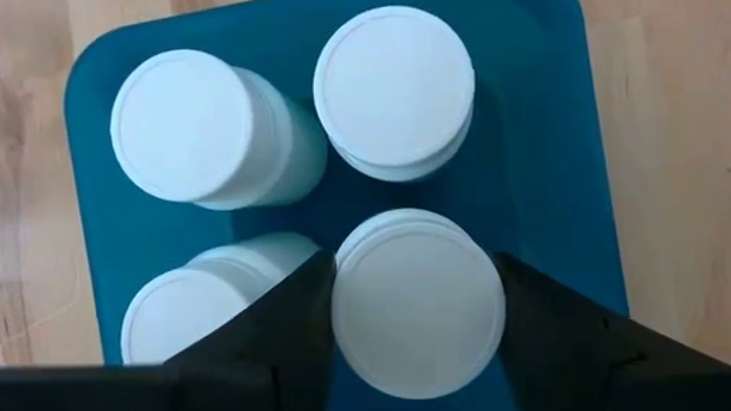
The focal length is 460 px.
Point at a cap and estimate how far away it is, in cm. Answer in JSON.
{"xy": [338, 304], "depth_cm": 9.4}
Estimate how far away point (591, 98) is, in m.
0.153
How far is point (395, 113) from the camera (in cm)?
10.1
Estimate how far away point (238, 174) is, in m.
0.109
